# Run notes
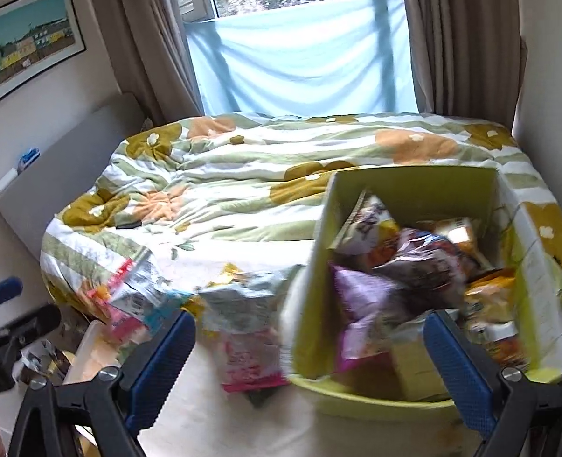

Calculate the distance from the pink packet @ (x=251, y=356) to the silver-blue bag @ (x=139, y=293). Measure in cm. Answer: I get 19.6 cm.
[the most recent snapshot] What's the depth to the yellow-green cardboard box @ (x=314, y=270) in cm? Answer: 29.2 cm or so.
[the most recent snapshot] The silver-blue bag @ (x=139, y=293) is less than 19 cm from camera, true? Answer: no
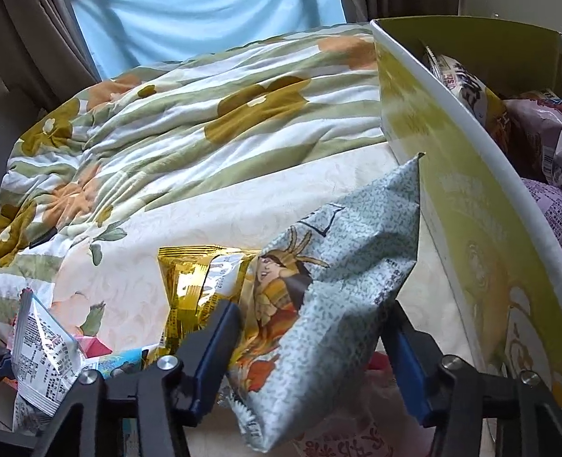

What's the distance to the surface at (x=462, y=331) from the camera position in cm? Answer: 15.6 cm or so.
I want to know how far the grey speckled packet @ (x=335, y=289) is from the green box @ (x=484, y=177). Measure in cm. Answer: Around 7.7 cm, point to point.
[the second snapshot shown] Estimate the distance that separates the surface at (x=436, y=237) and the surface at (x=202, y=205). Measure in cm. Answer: Straight line: 21.9 cm.
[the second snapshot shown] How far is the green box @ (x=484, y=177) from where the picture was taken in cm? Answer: 9.4 cm, roughly.
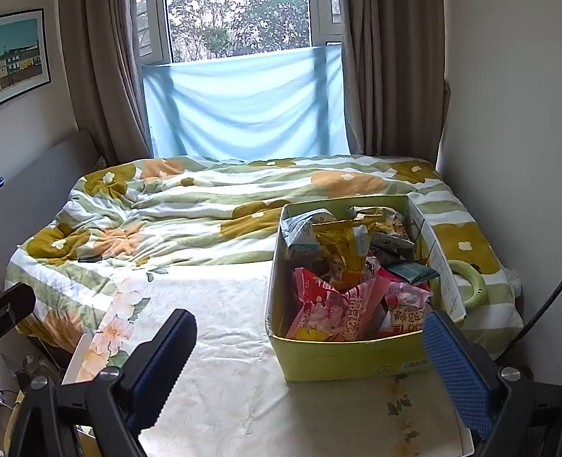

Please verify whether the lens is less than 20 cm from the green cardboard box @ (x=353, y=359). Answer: no
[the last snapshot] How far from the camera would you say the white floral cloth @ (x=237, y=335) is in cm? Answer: It's about 46.6 cm away.
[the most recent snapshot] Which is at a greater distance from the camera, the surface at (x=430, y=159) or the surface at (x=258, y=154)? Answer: The surface at (x=258, y=154) sits farther back.
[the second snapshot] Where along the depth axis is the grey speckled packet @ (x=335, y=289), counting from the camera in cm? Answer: Approximately 9.2 cm.
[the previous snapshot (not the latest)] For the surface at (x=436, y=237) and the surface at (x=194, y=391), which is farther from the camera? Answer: The surface at (x=436, y=237) is further away.
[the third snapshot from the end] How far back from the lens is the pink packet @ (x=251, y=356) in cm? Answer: It's 31.1 cm away.
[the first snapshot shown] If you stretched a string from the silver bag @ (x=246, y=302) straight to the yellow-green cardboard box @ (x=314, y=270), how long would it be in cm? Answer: Looks like 8.0 cm.
